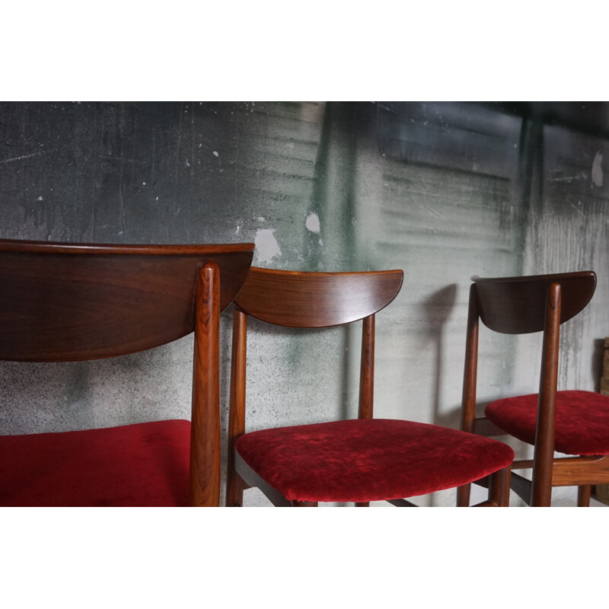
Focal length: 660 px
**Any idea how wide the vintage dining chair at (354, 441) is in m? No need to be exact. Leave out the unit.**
0.6

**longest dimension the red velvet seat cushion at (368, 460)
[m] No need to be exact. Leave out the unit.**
0.5

